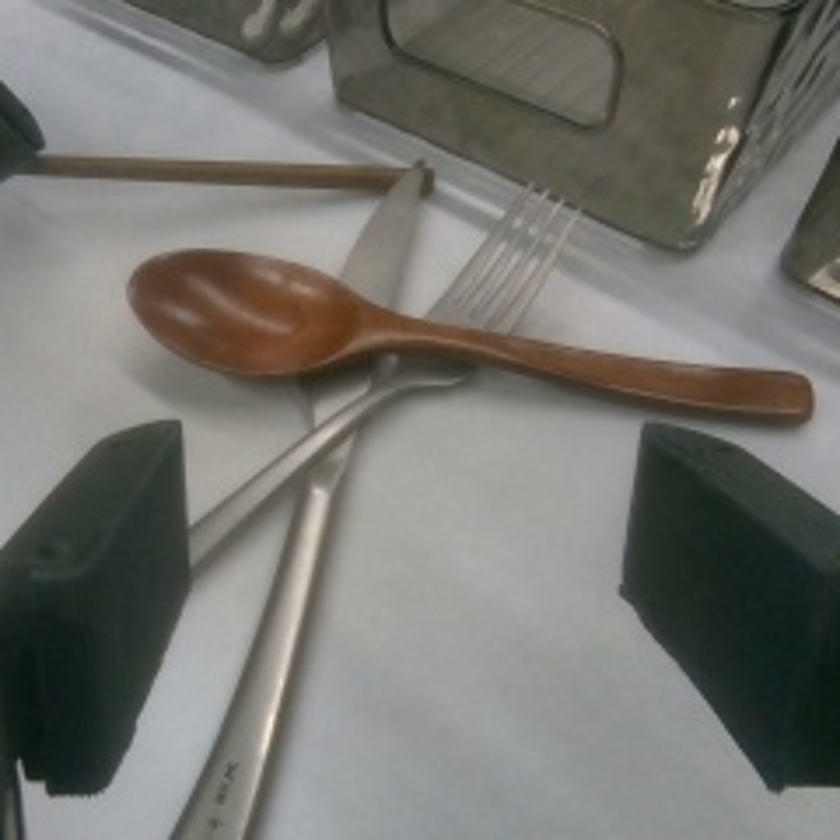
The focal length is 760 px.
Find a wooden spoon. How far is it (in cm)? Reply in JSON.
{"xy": [250, 313], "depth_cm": 21.1}
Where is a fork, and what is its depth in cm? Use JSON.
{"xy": [484, 299], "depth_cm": 23.0}
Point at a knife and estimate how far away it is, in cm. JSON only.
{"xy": [222, 803], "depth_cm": 15.7}
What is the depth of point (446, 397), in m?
0.21
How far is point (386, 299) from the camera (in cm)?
23.2
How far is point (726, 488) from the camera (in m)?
0.08
